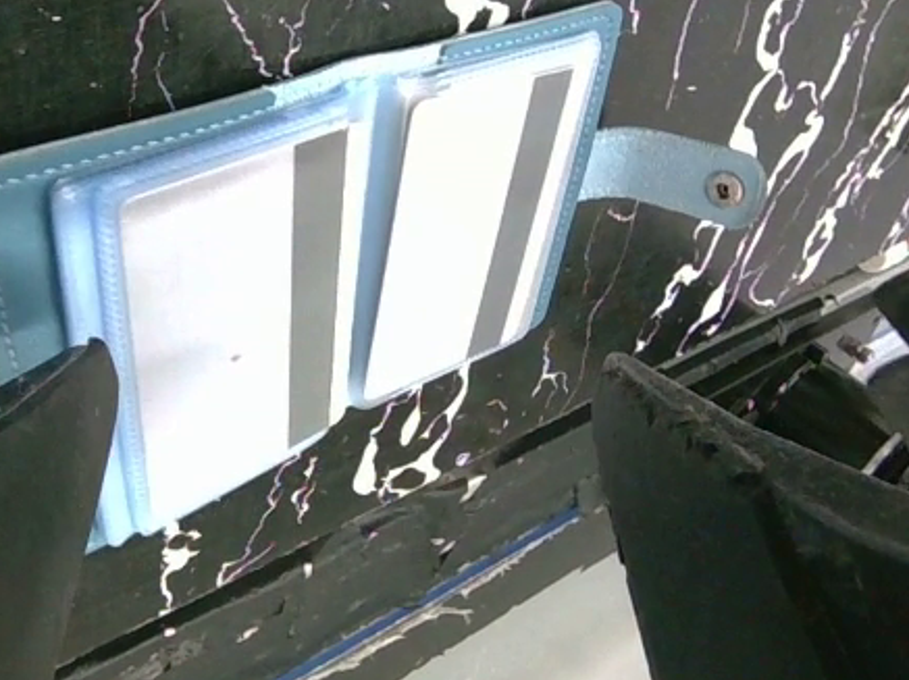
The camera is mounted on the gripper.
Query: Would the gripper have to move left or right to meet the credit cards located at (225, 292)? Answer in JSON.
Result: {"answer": "left"}
